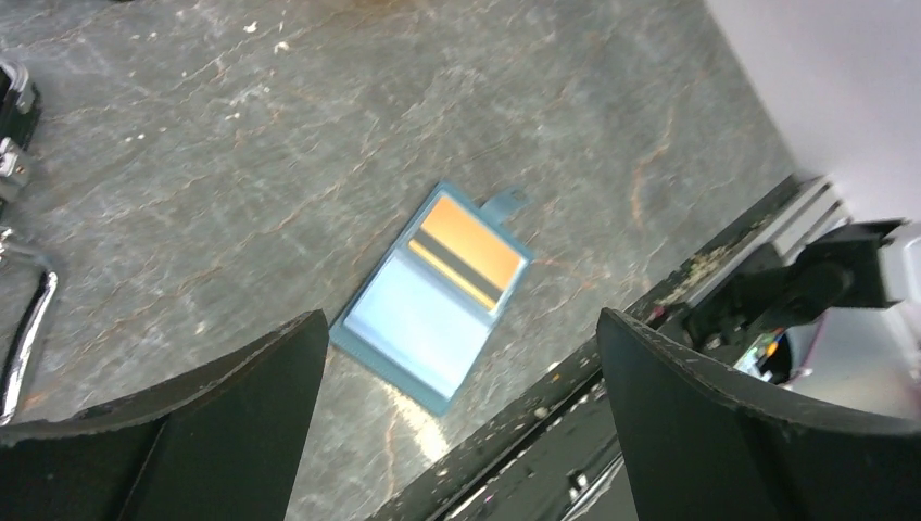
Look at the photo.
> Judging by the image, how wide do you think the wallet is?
102 millimeters.
